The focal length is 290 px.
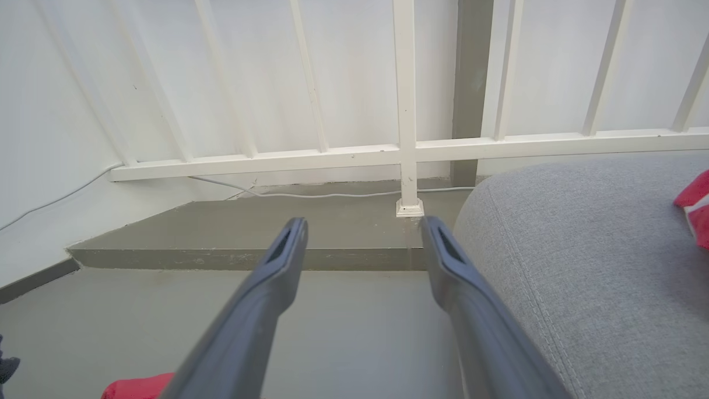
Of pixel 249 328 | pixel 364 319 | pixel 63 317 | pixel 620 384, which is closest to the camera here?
pixel 249 328

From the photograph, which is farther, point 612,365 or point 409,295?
point 409,295

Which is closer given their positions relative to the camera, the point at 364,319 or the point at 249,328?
the point at 249,328

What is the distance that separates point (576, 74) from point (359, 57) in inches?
22.15

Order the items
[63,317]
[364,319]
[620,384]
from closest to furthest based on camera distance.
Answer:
[620,384] → [364,319] → [63,317]

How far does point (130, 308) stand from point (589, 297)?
0.891 m

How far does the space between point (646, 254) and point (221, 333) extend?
29.3 cm

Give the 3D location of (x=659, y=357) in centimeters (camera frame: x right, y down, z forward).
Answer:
(18.0, 9.3, 15.6)

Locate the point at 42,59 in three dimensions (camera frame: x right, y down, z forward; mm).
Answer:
(-732, -330, 623)

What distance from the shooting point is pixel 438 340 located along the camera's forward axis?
52.1 cm

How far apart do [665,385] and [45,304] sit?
3.876 ft

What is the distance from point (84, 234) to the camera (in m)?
0.814

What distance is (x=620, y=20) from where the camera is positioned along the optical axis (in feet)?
1.566

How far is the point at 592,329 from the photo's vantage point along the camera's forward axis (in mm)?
185

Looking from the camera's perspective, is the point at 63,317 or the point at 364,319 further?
the point at 63,317

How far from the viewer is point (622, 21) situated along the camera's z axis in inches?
18.77

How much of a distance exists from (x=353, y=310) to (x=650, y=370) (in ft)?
1.636

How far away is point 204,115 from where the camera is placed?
0.919 metres

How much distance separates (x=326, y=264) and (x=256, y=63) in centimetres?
61.5

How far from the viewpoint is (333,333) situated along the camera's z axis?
0.563 m

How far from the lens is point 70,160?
2.394 feet

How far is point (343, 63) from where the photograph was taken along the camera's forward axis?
802 mm

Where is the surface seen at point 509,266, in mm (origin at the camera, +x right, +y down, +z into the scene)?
(146, 63, 265)
